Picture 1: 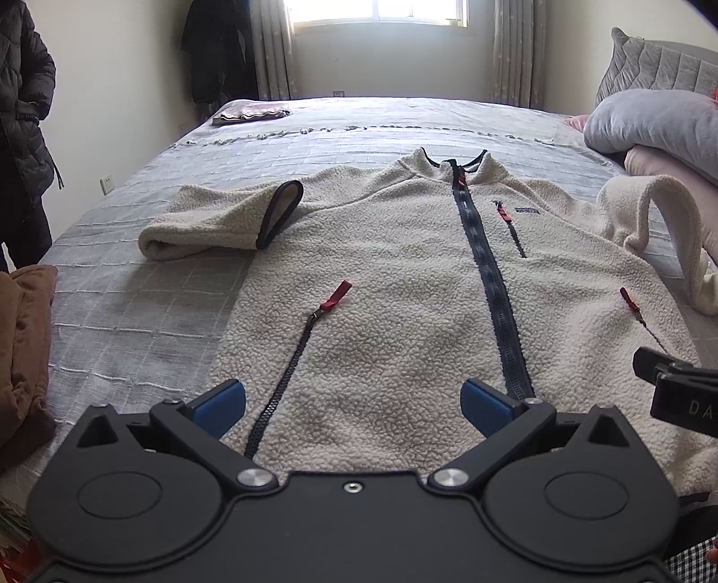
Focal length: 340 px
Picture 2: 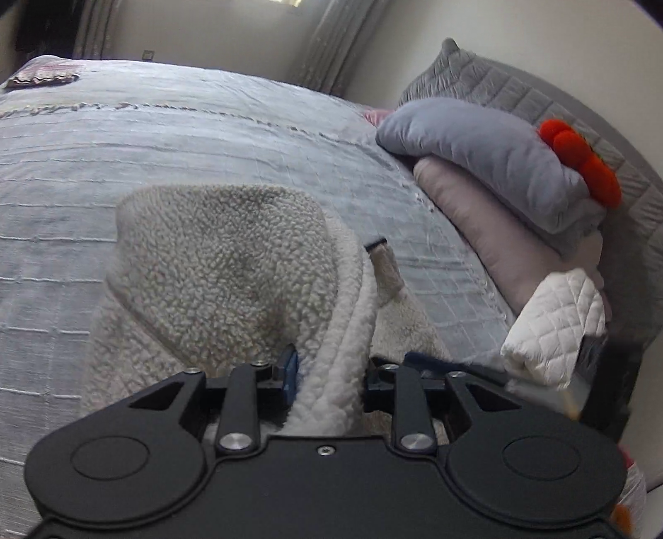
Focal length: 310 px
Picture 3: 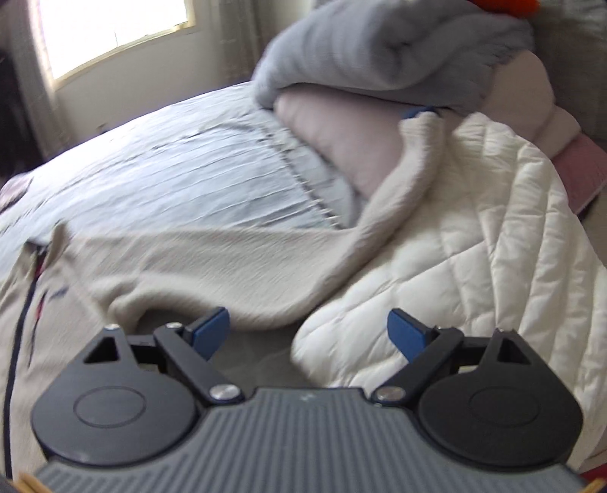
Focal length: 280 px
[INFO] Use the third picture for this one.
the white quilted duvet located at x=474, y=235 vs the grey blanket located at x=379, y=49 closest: white quilted duvet
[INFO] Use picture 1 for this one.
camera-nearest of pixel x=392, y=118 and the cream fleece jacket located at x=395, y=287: cream fleece jacket located at x=395, y=287
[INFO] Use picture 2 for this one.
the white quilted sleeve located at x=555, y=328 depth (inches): 16.4
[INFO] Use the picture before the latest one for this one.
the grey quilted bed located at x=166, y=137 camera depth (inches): 20.8
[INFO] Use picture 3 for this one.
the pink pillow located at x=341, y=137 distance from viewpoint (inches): 16.5
